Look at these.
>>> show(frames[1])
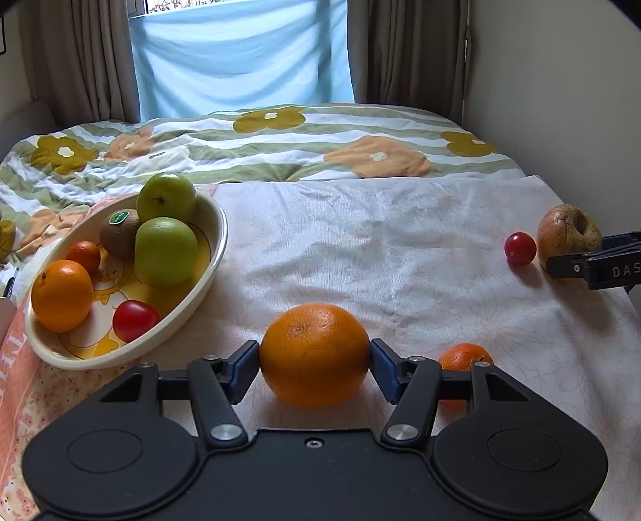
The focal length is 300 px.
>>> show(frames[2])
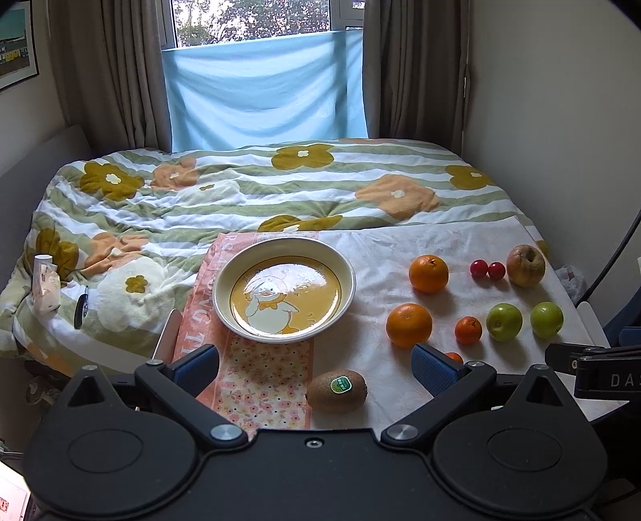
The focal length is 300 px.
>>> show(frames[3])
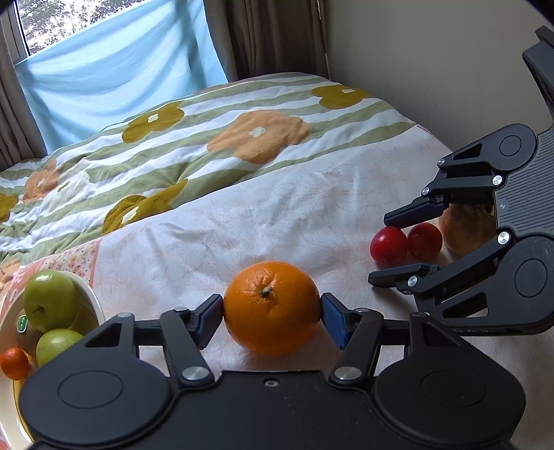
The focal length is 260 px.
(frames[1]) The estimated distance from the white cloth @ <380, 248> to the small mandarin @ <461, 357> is 0.119 meters.
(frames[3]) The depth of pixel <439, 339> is 0.077 meters.
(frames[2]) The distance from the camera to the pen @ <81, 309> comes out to 0.659 meters.
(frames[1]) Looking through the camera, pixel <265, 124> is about 0.917 meters away.
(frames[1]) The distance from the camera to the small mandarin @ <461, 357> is 0.144 meters.
